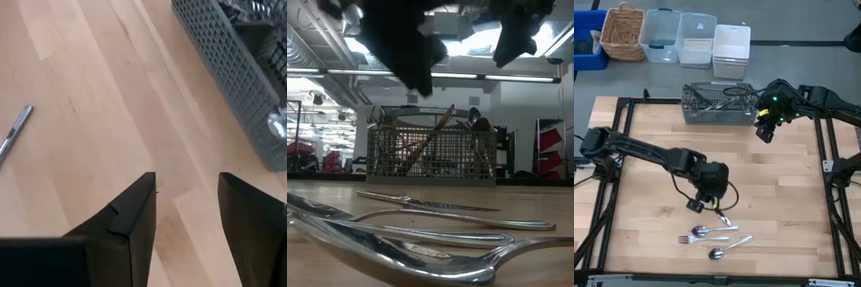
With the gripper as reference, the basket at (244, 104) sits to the right.
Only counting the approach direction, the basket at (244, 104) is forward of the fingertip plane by 21.8 centimeters.
